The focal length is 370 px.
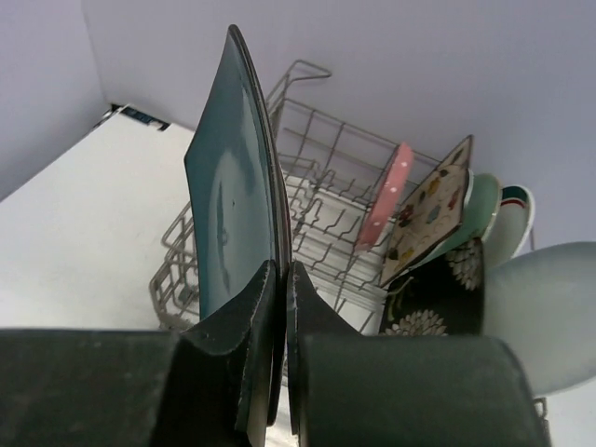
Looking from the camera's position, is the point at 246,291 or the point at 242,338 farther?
the point at 246,291

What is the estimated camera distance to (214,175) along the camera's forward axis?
8.49 inches

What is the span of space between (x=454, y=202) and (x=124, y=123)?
0.683 meters

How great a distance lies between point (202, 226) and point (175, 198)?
481mm

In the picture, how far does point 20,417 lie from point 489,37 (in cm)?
62.9

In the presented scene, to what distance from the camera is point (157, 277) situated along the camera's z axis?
0.422m

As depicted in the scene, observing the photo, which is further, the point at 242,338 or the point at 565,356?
the point at 565,356

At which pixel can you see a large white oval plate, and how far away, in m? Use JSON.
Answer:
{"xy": [544, 317], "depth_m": 0.436}

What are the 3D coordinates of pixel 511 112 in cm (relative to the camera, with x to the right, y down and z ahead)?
(33.6, -18.4, 56.8)

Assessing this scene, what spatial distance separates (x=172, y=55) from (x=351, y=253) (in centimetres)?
50.9

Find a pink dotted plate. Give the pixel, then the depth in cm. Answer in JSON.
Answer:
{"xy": [383, 201], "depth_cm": 52.4}

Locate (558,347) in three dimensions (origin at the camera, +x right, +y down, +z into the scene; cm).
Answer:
(28.3, 12.9, 39.3)

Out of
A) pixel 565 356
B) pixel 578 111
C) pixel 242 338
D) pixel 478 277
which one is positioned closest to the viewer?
pixel 242 338

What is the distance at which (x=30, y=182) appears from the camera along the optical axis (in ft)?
2.126

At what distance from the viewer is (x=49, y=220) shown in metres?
0.611

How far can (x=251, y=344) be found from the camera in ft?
0.252

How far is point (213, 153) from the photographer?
0.697 ft

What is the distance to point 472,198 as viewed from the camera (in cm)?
58.5

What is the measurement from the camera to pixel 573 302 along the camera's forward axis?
1.348 feet
